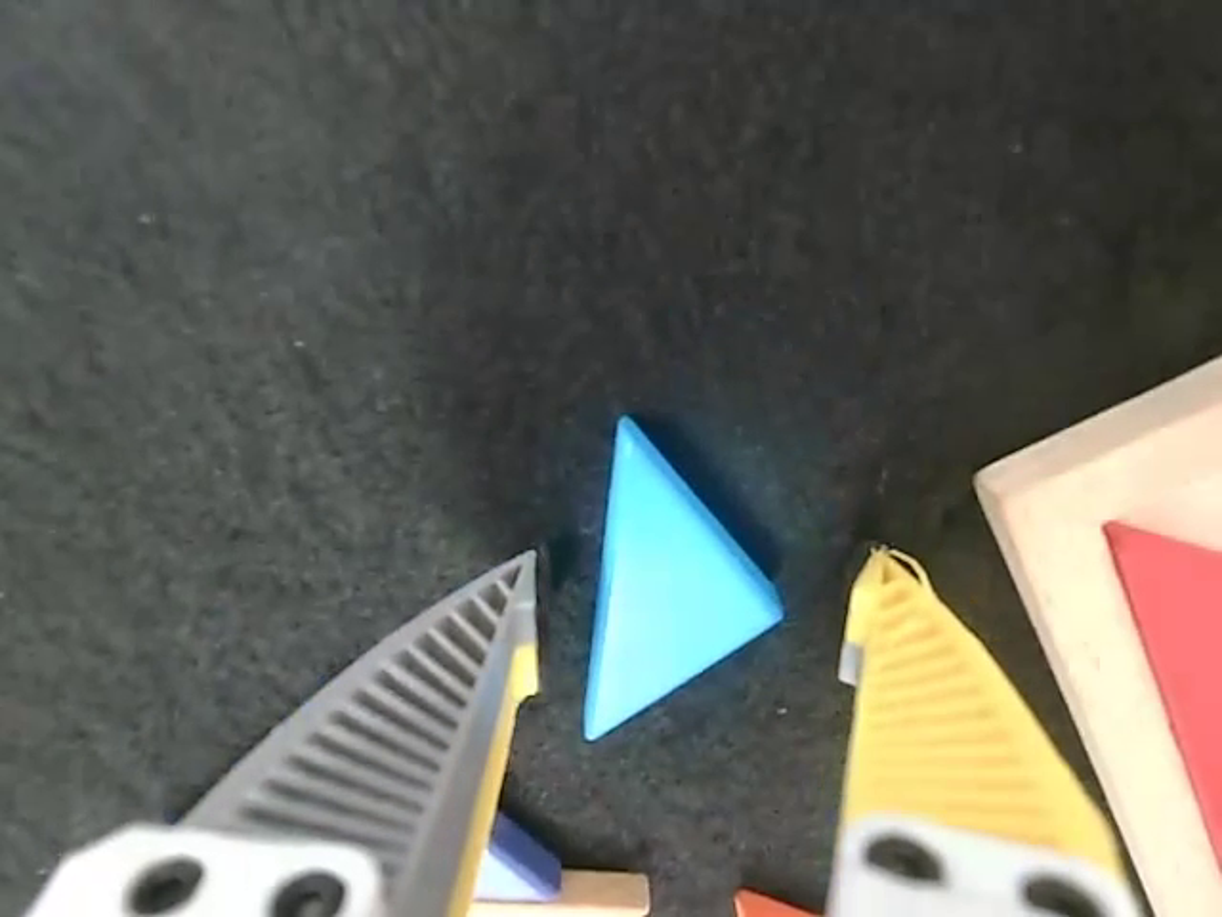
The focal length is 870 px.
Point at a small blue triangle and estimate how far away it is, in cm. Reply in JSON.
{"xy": [669, 583], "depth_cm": 11.1}
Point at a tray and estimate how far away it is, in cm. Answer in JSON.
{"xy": [1079, 512], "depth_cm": 10.8}
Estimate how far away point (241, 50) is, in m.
0.09
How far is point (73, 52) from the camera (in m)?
0.09
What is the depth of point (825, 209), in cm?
9.7
